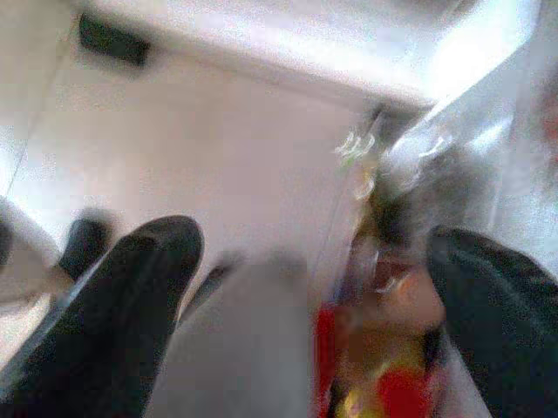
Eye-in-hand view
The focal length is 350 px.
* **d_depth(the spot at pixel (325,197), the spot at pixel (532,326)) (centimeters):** 57.9
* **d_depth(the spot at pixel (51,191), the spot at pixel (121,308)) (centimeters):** 57.6
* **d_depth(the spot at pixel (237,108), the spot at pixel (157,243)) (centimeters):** 55.6
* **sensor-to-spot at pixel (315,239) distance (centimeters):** 64.4
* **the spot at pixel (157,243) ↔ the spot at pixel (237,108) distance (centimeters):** 58.7
